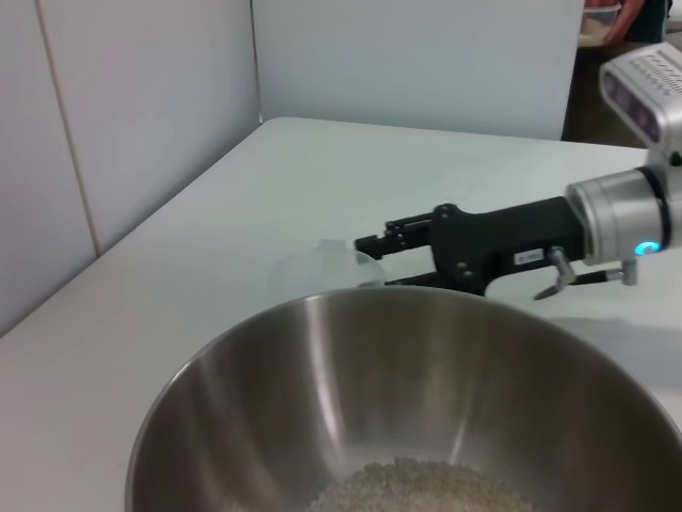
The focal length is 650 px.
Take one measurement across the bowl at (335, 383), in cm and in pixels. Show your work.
True size: about 20.8 cm
Edge pixels: (157, 399), (653, 399)
Apparent size = 653 - 157 = 496 px
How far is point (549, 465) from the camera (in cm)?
32.1
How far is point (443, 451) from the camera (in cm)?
35.7
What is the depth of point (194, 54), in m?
0.68
